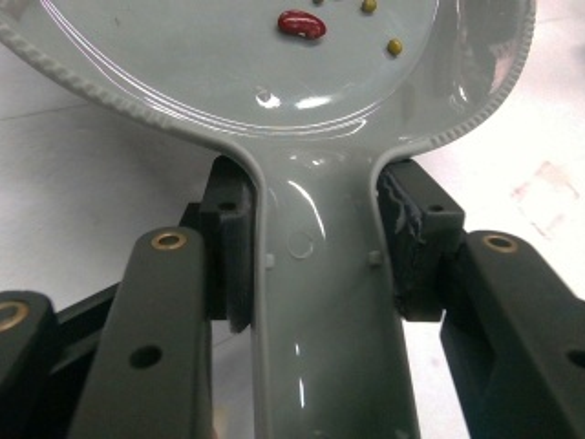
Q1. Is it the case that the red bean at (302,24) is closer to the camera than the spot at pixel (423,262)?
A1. nope

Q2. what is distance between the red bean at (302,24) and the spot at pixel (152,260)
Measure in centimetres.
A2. roughly 8.0 centimetres

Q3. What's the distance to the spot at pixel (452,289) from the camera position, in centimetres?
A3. roughly 7.5 centimetres

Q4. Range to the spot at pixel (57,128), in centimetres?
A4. roughly 12.8 centimetres

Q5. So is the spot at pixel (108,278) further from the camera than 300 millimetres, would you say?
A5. nope

